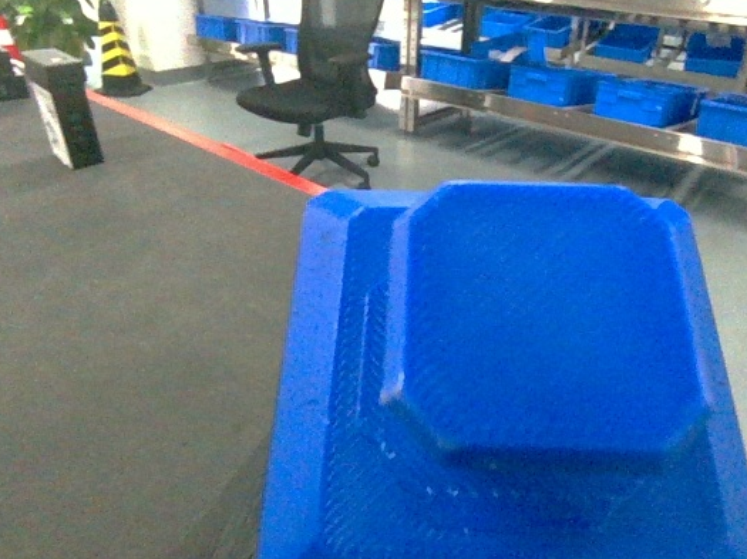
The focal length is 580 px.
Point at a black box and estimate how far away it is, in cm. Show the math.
Position in the image: (66, 105)
Edges: (49, 49), (75, 168)
Size in the image = √((75 − 49)² + (168 − 49)²) = 122 px
Actual size ≈ 15.3 cm
Distance from the camera = focal length × actual size ÷ size in the image = 580 × 15.3 ÷ 122 = 72.7 cm
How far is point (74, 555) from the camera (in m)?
0.293
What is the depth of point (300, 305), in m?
0.069
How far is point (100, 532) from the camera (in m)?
0.305
